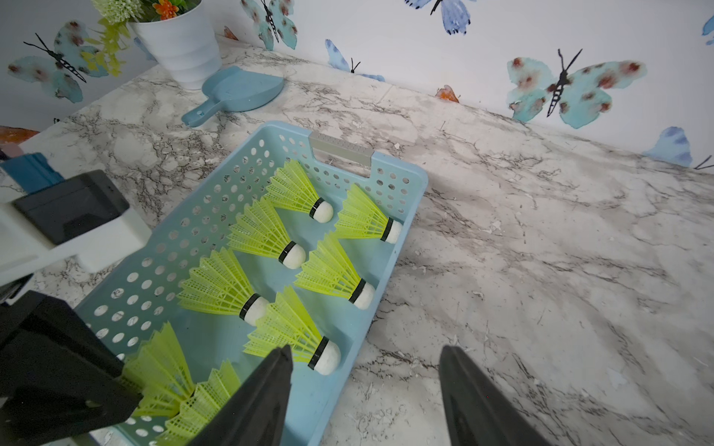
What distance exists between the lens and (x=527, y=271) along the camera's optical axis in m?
0.279

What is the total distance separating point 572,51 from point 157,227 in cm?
51.8

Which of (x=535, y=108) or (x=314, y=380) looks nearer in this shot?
(x=314, y=380)

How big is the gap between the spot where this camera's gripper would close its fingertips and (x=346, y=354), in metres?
0.160

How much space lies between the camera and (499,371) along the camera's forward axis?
23.0 cm

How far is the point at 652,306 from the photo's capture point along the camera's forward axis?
253 mm

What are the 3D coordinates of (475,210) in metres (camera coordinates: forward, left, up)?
(0.324, -0.151, 0.013)

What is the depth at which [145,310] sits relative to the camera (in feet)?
0.753

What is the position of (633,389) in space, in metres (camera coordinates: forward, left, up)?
(0.218, -0.241, -0.138)

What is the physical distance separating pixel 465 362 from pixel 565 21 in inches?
16.80

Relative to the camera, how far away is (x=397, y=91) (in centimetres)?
47.0

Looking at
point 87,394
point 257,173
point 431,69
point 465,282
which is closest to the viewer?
point 87,394

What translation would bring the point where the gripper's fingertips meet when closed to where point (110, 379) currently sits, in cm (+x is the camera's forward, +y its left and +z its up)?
(4.5, 14.0, -3.2)

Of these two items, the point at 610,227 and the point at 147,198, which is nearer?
the point at 610,227

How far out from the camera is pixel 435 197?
13.31 inches

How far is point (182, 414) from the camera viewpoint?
0.599ft

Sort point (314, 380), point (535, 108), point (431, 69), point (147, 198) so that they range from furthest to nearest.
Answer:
point (431, 69) → point (535, 108) → point (147, 198) → point (314, 380)

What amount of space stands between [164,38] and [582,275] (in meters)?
0.675

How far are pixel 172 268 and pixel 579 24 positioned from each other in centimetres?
53.3

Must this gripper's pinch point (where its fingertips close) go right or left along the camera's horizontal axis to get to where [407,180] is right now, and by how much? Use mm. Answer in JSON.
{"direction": "right", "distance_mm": 50}

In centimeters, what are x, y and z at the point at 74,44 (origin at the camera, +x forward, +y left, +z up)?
(48.1, 55.0, 31.8)

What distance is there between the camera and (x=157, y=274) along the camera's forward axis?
229 mm

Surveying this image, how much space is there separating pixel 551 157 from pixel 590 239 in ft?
0.424

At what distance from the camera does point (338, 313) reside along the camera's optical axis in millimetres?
260

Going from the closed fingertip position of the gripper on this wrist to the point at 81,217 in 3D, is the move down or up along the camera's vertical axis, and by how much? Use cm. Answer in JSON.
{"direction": "up", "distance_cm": 5.3}

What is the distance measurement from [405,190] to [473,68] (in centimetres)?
27.3

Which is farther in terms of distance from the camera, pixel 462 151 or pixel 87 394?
pixel 462 151
